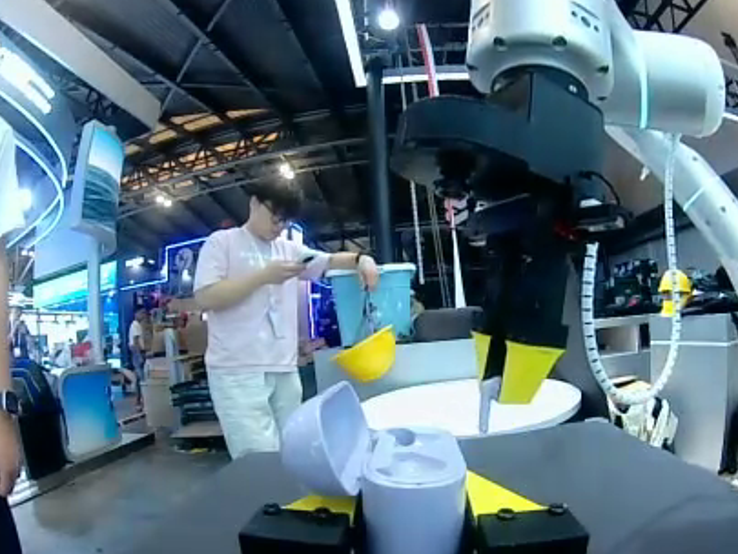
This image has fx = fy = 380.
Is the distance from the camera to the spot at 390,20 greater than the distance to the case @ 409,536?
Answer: yes
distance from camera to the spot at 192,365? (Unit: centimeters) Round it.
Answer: approximately 321cm
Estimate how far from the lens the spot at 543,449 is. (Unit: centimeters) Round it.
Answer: approximately 49cm
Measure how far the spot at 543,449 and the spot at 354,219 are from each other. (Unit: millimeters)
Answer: approximately 6398mm
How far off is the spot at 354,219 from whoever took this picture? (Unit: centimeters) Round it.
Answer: approximately 674cm
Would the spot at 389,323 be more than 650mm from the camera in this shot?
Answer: yes
